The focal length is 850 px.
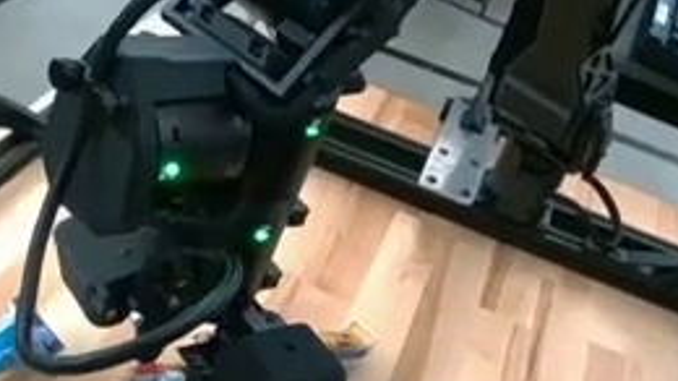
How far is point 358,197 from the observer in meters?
0.724

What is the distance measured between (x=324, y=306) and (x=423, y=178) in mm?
180

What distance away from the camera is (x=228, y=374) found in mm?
391

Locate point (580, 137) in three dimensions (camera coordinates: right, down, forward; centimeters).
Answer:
(18.7, -4.0, 68.5)

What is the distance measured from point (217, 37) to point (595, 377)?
1.331 ft

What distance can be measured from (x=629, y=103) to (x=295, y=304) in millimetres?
530

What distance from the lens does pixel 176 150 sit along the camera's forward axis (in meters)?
0.332

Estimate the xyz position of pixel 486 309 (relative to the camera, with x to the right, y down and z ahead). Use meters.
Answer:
(0.111, 0.092, 0.649)

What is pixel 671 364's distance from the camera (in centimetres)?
65.7

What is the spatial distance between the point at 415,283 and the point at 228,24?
33.9cm

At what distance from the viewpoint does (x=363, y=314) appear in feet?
1.992

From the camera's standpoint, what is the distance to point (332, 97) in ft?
1.246

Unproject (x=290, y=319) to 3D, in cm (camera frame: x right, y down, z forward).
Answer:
(-3.4, 9.0, 58.2)

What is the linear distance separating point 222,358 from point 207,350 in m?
0.028

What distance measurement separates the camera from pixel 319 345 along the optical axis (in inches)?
16.37

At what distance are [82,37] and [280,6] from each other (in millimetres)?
2295

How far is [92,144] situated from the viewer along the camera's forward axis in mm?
338

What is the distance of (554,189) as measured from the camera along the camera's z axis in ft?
2.367
